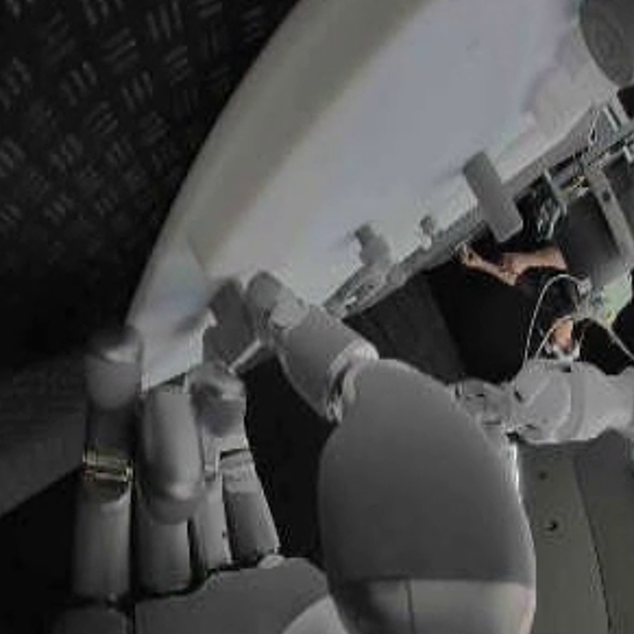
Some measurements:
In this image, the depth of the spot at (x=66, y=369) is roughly 9.0 cm.
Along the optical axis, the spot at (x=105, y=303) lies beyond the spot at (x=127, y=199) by 2.1 cm.
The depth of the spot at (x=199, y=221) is 7.2 cm.
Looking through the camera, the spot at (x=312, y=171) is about 7.0 cm away.
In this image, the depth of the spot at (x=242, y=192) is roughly 6.6 cm.
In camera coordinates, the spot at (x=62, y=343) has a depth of 7.8 cm.
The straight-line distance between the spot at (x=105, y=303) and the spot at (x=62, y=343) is 2.1 cm.
